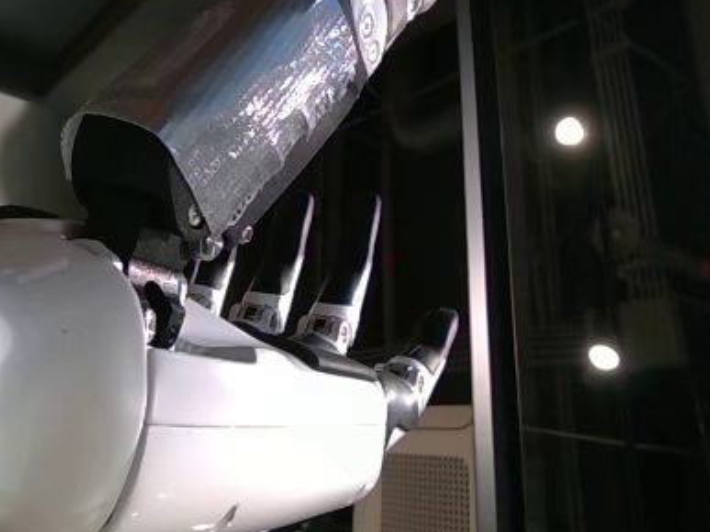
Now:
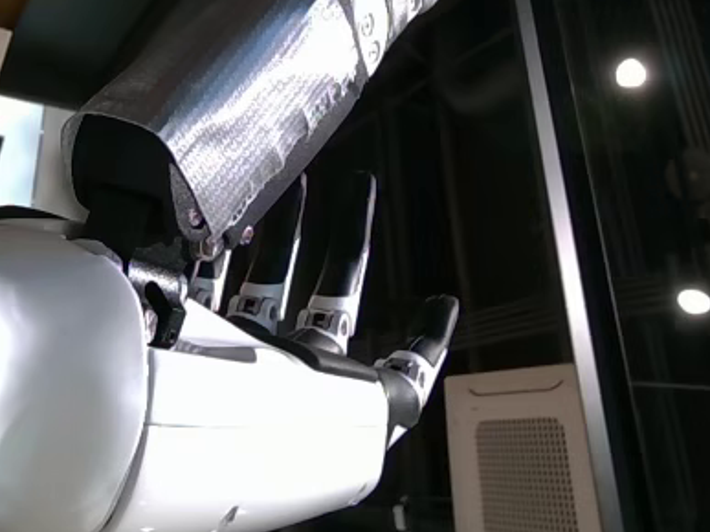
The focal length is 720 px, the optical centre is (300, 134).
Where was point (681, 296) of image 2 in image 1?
[592, 350]
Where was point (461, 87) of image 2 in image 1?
[408, 123]
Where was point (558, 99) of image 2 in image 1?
[488, 154]
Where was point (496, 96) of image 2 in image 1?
[442, 136]
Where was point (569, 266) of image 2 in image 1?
[478, 313]
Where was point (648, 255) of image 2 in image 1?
[567, 308]
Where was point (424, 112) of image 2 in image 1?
[370, 144]
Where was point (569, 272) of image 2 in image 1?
[478, 318]
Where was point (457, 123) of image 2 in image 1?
[401, 159]
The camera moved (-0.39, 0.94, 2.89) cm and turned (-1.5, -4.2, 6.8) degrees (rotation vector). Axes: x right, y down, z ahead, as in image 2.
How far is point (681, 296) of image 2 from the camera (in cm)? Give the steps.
Match in image 1: (592, 350)
Lens distortion: small
Corrected for the turn = (592, 350) rotated by (1.5, 4.2, -6.8) degrees = (676, 297)
Disparity in x = 676 - 681 = -5 px, too small to triangulate
Depth ~ 313.9 cm
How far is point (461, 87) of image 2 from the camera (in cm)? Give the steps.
Match in image 1: (408, 123)
Lens distortion: small
Corrected for the turn = (408, 123) rotated by (1.5, 4.2, -6.8) degrees = (459, 88)
Disparity in x = 459 - 461 = -2 px, too small to triangulate
Depth ~ 436.5 cm
